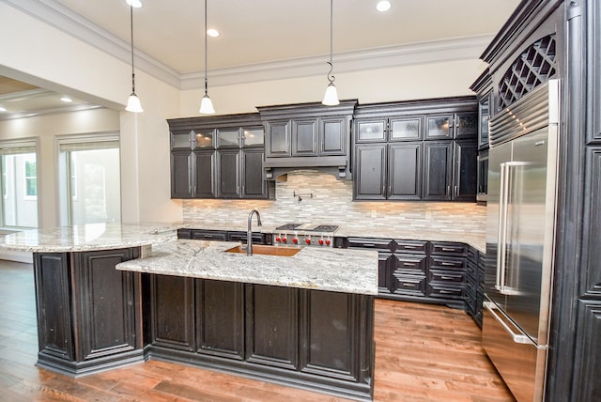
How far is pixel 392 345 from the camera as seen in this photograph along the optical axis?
104 inches

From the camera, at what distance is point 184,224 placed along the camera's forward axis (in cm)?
461

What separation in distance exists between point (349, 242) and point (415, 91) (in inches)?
92.1

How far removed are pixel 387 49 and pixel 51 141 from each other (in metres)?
6.11

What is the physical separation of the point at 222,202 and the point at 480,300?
399 cm

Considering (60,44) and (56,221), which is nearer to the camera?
(60,44)

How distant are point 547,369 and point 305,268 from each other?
1520 millimetres

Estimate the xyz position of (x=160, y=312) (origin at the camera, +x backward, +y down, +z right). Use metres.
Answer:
(-2.37, 0.96, -1.21)

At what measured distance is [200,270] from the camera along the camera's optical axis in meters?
1.88

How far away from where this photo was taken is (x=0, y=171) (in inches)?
223

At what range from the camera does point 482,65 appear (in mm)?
3662

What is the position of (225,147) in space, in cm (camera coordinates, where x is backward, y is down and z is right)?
(-444, -85, -120)

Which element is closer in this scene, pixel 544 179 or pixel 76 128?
pixel 544 179

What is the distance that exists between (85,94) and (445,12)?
168 inches

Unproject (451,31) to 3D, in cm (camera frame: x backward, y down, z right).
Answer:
(-348, -214, 190)

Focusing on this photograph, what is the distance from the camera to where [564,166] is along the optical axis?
1521 millimetres

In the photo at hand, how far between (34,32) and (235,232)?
3.09 meters

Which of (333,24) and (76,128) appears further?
(76,128)

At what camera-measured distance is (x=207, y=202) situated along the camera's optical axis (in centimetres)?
496

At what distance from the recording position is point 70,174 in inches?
203

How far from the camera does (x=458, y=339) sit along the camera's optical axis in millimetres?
2723

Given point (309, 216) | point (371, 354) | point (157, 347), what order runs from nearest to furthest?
point (371, 354) → point (157, 347) → point (309, 216)

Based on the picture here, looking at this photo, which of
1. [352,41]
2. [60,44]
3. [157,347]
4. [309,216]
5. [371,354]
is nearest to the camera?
[371,354]
